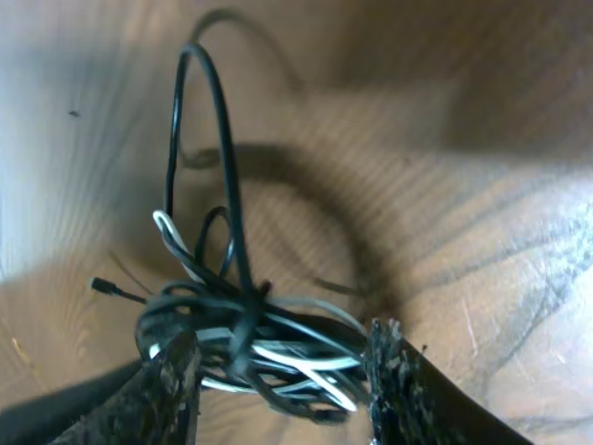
Of point (456,205) and point (197,242), the more distant from the viewpoint is point (197,242).
Relative to the camera, point (500,312) sits at a depth of 14.9 cm.
Seen from the camera, point (356,63) lies at a depth of 14.6 cm.
